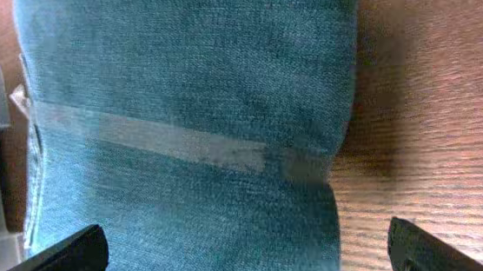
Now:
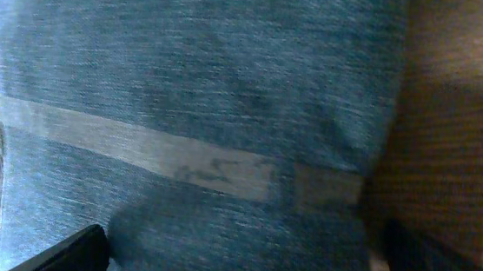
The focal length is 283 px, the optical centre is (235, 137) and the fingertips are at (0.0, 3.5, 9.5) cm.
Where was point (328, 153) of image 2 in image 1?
[309, 140]
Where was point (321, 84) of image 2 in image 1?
[303, 94]
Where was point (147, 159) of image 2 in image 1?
[176, 149]
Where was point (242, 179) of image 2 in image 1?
[250, 160]
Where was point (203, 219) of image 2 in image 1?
[222, 190]
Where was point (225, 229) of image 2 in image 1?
[239, 196]
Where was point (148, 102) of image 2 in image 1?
[178, 107]
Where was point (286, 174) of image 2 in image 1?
[280, 155]
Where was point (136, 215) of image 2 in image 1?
[165, 192]
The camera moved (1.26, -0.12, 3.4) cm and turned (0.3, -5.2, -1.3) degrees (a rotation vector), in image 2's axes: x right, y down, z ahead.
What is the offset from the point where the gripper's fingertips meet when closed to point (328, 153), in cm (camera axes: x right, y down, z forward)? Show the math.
In image 1: (309, 140)
Lens distortion: small
With the camera's turn undone = (309, 140) rotated by (-0.3, 5.2, 1.3) degrees = (337, 144)
Disparity in x = 337 − 328 = 9 px, too small to triangulate
Estimated depth ≈ 8.0 cm
Right of the camera = (x − centre x) × depth ÷ focal length = (328 − 235) × 8.0 ÷ 283 = 2.6 cm
Down from the camera = (y − centre y) × depth ÷ focal length = (153 − 137) × 8.0 ÷ 283 = 0.5 cm
Offset = (right, down, depth) − fingertips = (2.6, 0.5, 8.0) − (0.0, 3.5, 9.5) = (2.6, -3.0, -1.5) cm
Between the fingers? no
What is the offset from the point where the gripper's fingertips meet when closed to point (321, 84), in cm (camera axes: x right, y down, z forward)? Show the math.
In image 1: (303, 94)
Lens distortion: small
With the camera's turn undone = (303, 94) rotated by (-0.3, 5.2, 1.3) degrees = (332, 96)
Disparity in y = 96 − 84 = 12 px
Pixels from centre = 96 − 137 = -41 px
Depth = (focal length × move down − pixels from centre × move ahead) ÷ disparity = (283 × (-0.12) − (-41) × 3.4) ÷ 12 = (-33.96 − (-139.4)) ÷ 12 = 105.44 ÷ 12 = 8.8 cm
Right of the camera = (x − centre x) × depth ÷ focal length = (321 − 235) × 8.8 ÷ 283 = 2.7 cm
Down from the camera = (y − centre y) × depth ÷ focal length = (84 − 137) × 8.8 ÷ 283 = -1.6 cm
Offset = (right, down, depth) − fingertips = (2.7, -1.6, 8.8) − (0.0, 3.5, 9.5) = (2.7, -5.1, -0.7) cm
Between the fingers? no
